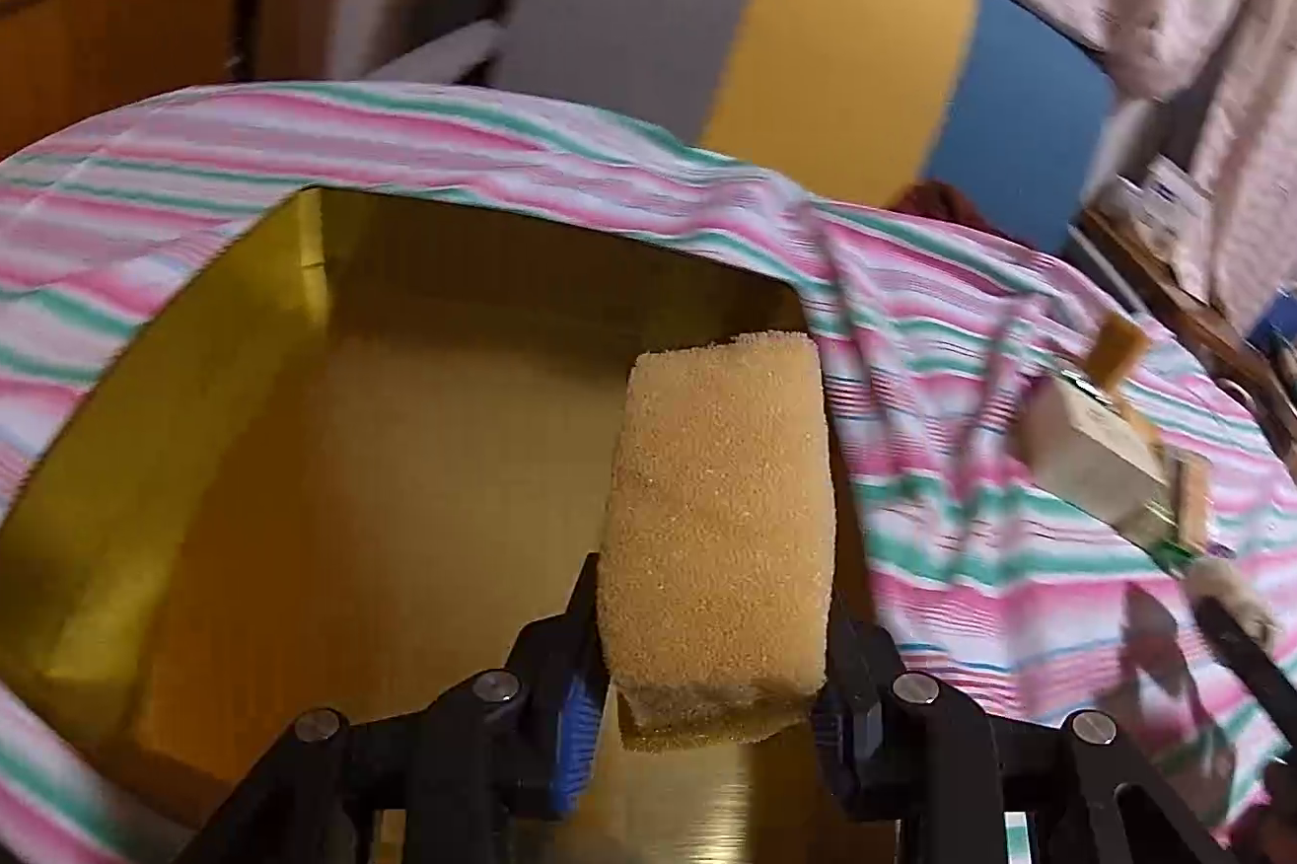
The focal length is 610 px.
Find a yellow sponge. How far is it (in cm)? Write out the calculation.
Location: (721, 522)
Opposite edges: (599, 547), (836, 534)
Apparent span = sqrt((836 - 599)^2 + (547 - 534)^2) = 237 px
Physical span: about 3.5 cm
Depth = focal length * physical span / apparent span = 610 * 3.5 / 237 = 9.0 cm
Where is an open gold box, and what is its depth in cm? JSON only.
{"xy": [243, 512], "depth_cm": 18.2}
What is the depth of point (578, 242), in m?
0.289
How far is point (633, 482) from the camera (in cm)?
9.3
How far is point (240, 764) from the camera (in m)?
0.121
